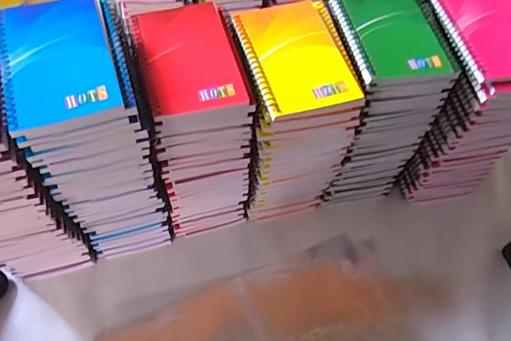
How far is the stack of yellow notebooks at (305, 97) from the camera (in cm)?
48.4
